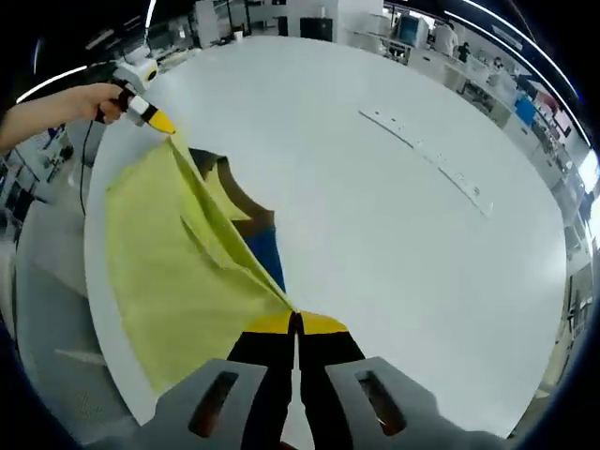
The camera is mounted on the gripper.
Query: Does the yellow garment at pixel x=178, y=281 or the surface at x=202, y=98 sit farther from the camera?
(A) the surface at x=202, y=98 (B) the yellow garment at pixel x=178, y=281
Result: (A)
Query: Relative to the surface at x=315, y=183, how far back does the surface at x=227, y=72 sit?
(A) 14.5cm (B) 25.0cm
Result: (B)
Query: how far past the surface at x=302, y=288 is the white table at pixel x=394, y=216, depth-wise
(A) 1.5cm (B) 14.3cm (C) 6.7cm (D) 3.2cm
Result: (D)
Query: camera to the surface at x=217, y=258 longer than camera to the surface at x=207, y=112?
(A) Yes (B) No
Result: (B)
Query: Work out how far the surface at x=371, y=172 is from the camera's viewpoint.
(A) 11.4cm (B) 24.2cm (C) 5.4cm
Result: (B)
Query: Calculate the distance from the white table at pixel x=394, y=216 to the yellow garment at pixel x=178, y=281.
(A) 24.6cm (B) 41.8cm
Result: (A)
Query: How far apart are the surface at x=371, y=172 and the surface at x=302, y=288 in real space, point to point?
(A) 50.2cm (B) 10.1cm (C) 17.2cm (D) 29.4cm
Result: (C)
